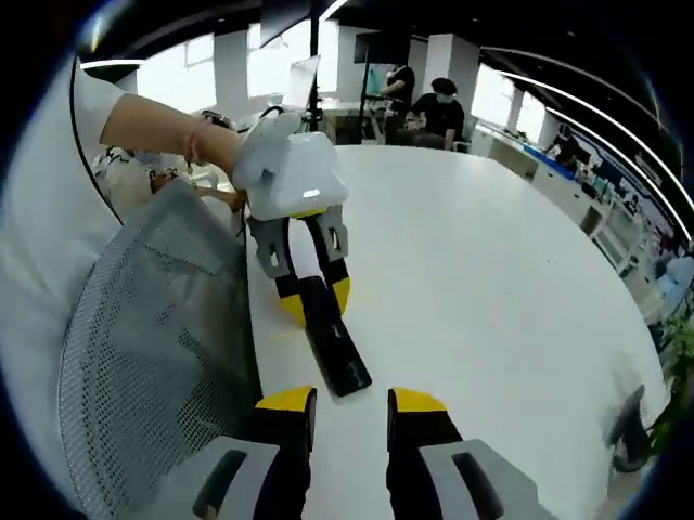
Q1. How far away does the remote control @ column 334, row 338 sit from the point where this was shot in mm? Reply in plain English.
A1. Roughly 226 mm.

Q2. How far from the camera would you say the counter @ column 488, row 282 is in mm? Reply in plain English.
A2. Estimated at 317 mm.

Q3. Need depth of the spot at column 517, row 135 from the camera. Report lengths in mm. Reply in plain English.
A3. The depth is 2827 mm.

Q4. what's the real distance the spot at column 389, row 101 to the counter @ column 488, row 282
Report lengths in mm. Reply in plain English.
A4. Somewhere around 2262 mm.

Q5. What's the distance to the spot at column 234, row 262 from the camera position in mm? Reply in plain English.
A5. 311 mm.

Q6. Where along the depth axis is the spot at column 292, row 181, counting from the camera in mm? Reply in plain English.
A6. 131 mm from the camera.

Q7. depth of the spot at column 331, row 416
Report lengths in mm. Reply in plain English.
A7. Depth: 187 mm.

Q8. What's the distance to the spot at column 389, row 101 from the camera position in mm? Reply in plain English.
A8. The spot at column 389, row 101 sits about 1745 mm away.

